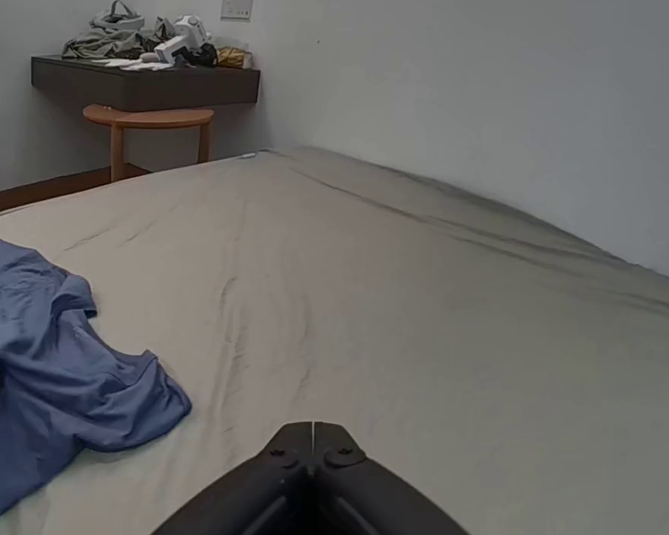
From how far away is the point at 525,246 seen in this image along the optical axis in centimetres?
104.2

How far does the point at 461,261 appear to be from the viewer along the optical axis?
0.899 m

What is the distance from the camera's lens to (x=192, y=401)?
1.497ft

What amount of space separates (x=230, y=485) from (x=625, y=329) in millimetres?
913

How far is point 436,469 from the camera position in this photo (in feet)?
1.420

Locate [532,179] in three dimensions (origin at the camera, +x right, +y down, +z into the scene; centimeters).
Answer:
(59.8, -25.9, 119.7)

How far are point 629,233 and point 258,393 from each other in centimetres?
114.8

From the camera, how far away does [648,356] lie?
67.5cm

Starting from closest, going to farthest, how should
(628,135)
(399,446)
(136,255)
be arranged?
(399,446), (136,255), (628,135)

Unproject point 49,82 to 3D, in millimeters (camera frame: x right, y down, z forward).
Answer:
(-1235, -791, 1484)

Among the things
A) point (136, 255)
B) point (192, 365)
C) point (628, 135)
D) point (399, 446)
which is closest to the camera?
point (399, 446)

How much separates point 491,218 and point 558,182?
0.247 meters

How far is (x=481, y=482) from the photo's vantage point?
0.420 m

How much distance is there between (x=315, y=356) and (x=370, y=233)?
440mm

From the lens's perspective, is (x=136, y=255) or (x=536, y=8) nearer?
(x=136, y=255)

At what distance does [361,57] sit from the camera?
135.9 centimetres

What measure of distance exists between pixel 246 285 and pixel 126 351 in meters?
0.238

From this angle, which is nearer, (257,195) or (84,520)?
(84,520)

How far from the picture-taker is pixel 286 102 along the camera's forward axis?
5.191ft

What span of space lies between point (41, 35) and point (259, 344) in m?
1.974

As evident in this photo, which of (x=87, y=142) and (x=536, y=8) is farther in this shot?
(x=87, y=142)

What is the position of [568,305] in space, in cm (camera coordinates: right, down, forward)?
(47.7, 8.2, 80.2)

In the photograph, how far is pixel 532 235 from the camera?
1.098 m
